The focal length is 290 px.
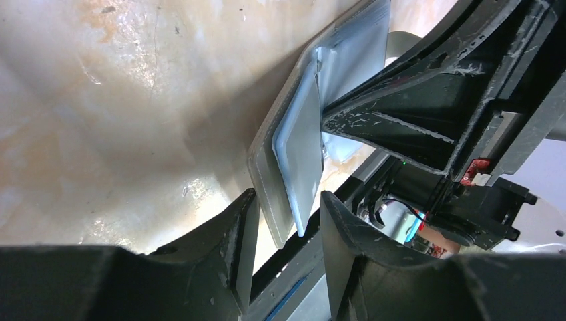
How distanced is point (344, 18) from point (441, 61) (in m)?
0.06

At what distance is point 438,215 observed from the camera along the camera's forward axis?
348mm

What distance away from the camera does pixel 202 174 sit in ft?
0.46

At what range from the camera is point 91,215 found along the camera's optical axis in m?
0.11

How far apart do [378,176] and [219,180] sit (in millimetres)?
267

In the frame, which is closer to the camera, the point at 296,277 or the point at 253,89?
the point at 253,89

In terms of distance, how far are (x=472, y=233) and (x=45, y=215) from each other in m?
0.37

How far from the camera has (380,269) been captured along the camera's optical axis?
0.166 ft

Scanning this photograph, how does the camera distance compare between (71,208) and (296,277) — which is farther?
(296,277)

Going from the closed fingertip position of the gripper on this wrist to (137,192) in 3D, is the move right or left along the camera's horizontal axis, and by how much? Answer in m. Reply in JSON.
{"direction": "left", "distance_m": 0.061}

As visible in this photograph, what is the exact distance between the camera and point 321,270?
37.0 centimetres

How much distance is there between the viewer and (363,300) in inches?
2.40

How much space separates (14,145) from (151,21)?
53mm

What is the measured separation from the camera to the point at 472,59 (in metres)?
0.12

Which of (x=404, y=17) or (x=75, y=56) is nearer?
(x=75, y=56)

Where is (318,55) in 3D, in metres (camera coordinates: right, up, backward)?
(0.016, 0.056, -0.154)

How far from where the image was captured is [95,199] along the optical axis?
0.10 metres

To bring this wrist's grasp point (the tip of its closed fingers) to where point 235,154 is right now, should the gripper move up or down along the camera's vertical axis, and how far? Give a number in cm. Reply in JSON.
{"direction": "up", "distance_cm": 2.2}

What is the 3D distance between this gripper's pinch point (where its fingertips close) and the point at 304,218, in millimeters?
32

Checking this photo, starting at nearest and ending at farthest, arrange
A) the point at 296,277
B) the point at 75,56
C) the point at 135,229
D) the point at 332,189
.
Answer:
the point at 75,56, the point at 135,229, the point at 332,189, the point at 296,277

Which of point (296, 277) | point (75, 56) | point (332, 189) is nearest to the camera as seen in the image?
point (75, 56)

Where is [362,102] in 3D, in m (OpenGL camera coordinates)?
(0.042, 0.033, -0.163)

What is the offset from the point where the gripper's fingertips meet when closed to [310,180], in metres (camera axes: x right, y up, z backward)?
(0.013, 0.008, -0.024)

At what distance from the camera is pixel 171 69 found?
0.10 metres

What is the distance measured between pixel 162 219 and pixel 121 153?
0.04 metres

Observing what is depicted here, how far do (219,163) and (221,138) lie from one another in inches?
0.56

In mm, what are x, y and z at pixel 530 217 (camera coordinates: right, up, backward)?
(260, -60, -305)
